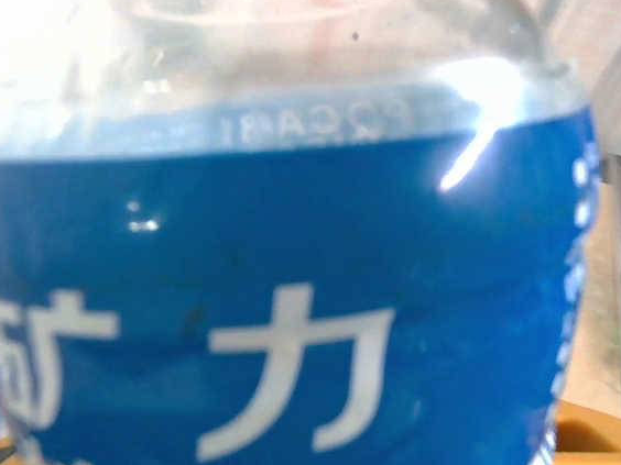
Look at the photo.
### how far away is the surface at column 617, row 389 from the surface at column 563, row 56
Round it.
Somewhere around 42 cm.

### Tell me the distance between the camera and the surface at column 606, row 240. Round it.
Its depth is about 53 cm.

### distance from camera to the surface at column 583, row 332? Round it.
Somewhere near 45 cm.

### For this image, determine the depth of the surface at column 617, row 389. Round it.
Roughly 42 cm.

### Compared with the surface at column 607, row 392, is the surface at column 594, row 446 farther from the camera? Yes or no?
No

